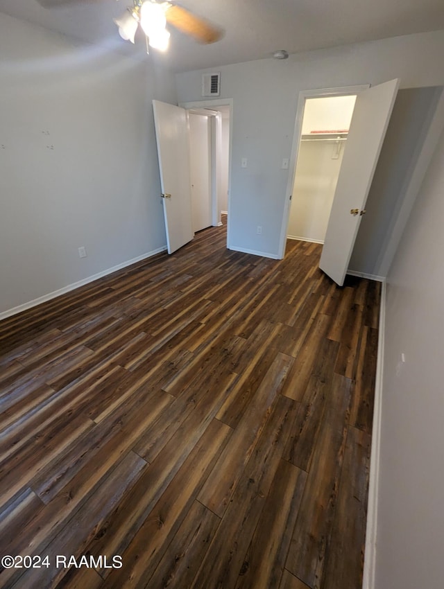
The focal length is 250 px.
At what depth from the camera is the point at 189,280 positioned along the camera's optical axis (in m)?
3.19

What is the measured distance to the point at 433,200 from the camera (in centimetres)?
185

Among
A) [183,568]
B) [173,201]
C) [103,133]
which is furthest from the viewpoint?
[173,201]

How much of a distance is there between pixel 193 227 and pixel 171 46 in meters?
2.71

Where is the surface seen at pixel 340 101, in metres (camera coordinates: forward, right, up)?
(3.71, 1.79, 2.92)

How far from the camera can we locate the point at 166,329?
2.29 metres

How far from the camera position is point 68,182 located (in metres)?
2.63

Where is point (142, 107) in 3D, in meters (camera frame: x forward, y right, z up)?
(3.18, -1.03, 2.43)

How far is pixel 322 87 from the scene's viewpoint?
2.74m

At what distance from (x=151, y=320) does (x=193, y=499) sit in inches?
61.0

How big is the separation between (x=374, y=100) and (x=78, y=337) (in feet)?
11.7

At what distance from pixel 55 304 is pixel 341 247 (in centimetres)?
330

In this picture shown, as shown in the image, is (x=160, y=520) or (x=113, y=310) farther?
(x=113, y=310)

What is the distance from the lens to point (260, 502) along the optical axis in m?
1.14

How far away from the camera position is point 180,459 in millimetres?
1305

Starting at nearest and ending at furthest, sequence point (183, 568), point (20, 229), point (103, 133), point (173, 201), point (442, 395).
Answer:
point (442, 395), point (183, 568), point (20, 229), point (103, 133), point (173, 201)

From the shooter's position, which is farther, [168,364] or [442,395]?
[168,364]

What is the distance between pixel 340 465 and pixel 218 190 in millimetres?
5370

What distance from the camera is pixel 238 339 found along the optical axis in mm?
2164

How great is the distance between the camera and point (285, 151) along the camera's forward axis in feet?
10.5

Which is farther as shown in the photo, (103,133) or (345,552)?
(103,133)

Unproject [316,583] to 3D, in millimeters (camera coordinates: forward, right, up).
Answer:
(925, 355, -1090)

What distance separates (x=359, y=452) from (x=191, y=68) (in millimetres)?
4447
